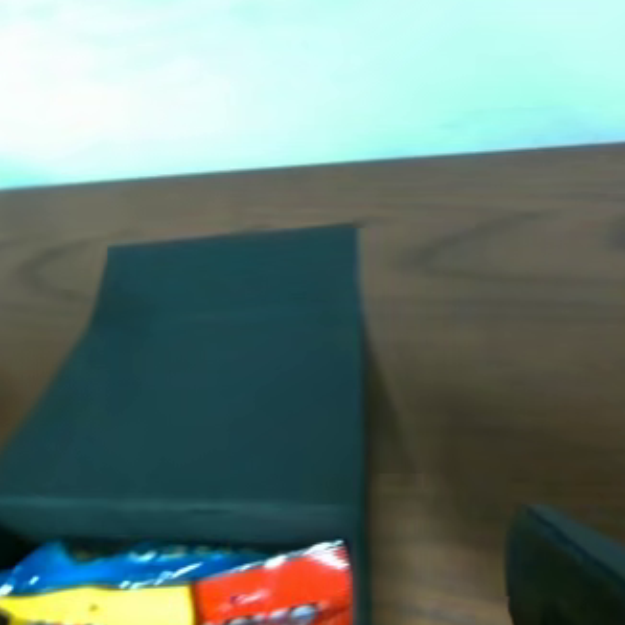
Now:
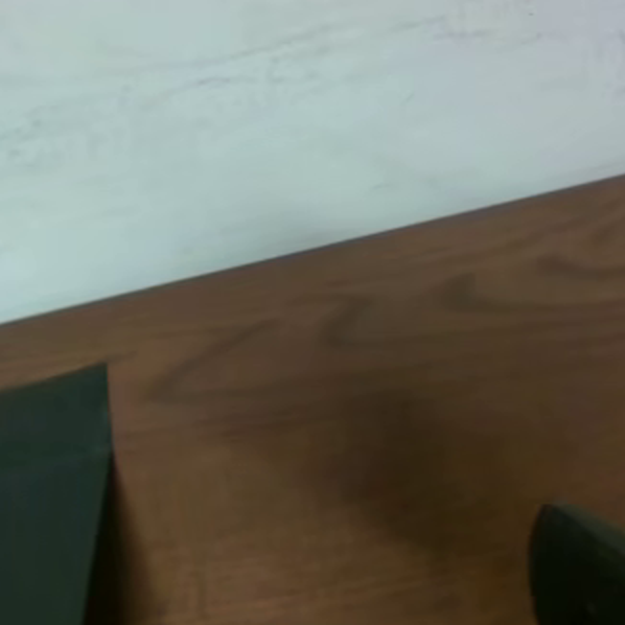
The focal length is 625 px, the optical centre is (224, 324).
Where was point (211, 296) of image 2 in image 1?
[479, 176]
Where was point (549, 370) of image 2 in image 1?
out of view
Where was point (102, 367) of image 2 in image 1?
[352, 228]
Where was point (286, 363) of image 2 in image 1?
[563, 257]
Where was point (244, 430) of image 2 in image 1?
[509, 316]
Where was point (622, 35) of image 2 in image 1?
out of view
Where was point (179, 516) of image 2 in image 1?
[430, 385]
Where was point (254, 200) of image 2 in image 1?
[552, 77]
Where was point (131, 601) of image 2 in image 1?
[374, 453]
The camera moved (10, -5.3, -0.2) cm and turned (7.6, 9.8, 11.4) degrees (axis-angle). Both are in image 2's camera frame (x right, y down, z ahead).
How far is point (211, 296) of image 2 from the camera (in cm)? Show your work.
Same point in image 1: (479, 176)
Lens distortion: small
With the camera's turn undone = (479, 176) rotated by (-7.6, -9.8, -11.4) degrees = (334, 232)
Shift in x = 334 − 211 = 123 px
Pixels from centre = 334 − 224 = 110 px
Depth = (focal length × move right − pixels from centre × move ahead) ÷ shift = (625 × 10 − 110 × (-0.2)) ÷ 123 = (6250 − (-22)) ÷ 123 = 6272 ÷ 123 = 51.0 cm
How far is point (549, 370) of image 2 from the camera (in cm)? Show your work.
Same point in image 1: out of view, so can't triangulate
Depth ≈ 40.6 cm
